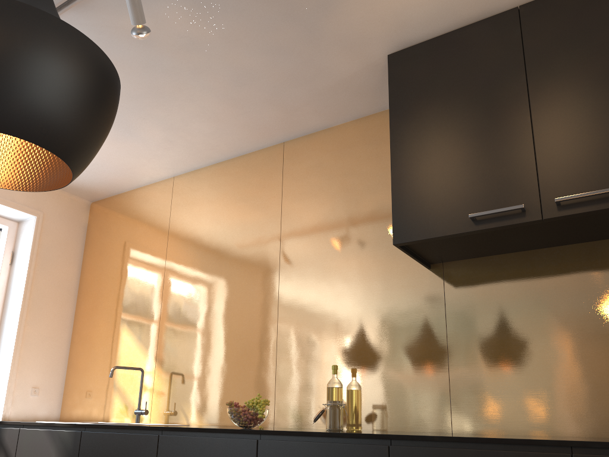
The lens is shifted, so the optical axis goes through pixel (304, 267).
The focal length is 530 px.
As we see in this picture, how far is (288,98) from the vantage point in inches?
124

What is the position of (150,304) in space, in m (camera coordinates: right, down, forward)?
(-1.17, 0.28, 3.99)

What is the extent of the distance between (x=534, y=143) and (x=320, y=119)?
4.92 ft

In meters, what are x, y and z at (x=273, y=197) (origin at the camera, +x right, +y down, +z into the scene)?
(-0.21, -0.48, 3.58)

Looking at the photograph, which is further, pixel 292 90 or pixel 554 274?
pixel 292 90

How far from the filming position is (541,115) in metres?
2.23

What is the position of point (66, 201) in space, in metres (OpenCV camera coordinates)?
(-2.07, -0.58, 4.56)

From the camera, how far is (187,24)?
2585 millimetres

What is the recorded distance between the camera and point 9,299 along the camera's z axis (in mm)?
4210

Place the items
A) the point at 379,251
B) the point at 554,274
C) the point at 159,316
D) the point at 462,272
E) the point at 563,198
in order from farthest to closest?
the point at 159,316, the point at 379,251, the point at 462,272, the point at 554,274, the point at 563,198

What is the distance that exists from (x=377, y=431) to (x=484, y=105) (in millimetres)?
1592

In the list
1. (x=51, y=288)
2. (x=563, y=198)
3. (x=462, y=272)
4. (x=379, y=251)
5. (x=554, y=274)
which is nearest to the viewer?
(x=563, y=198)

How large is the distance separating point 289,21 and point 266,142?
1.18 metres

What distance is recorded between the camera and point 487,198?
2269 millimetres

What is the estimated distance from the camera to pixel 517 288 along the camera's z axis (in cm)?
257

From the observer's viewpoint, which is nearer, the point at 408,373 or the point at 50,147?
the point at 50,147

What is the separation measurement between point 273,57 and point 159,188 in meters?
1.85

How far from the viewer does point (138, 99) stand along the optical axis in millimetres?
3204

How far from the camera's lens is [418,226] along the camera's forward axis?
242cm

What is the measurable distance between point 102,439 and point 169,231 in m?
1.72

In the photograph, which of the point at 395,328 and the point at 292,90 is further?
the point at 292,90

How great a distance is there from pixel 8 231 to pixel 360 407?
3.29m

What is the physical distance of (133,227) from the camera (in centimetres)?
434
